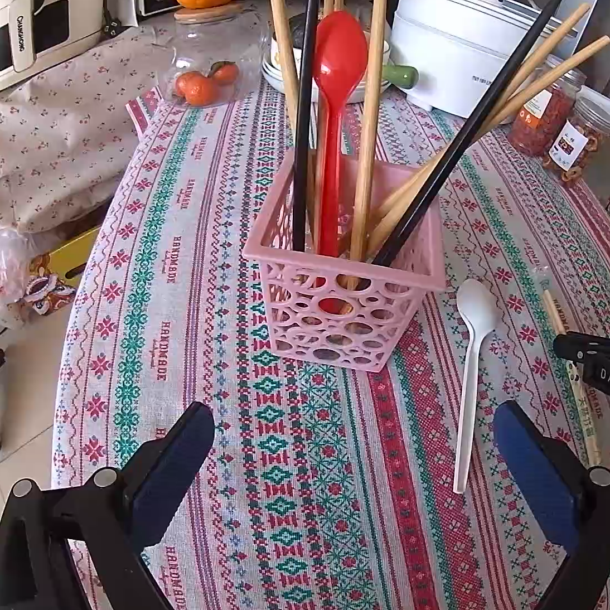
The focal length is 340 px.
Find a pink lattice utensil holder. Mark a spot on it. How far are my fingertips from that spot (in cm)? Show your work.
Where the fingertips would meet: pixel (354, 399), depth ≈ 13.1 cm
Pink lattice utensil holder: pixel (360, 337), depth ≈ 17.5 cm
Ahead = object depth − fingertip depth = 17.5 − 13.1 = 4.4 cm
Right of the fingertips ≈ 0.3 cm
Down from the fingertips ≈ -2.1 cm
Straight-line distance = √(ahead² + right² + down²) = √(4.4² + 0.3² + (-2.1)²) = 4.9 cm
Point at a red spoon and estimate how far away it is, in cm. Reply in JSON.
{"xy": [342, 47], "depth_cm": 11.9}
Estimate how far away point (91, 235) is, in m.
0.438
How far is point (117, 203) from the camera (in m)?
0.245
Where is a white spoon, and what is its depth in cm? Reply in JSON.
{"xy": [478, 309], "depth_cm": 23.0}
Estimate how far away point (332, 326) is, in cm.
16.8
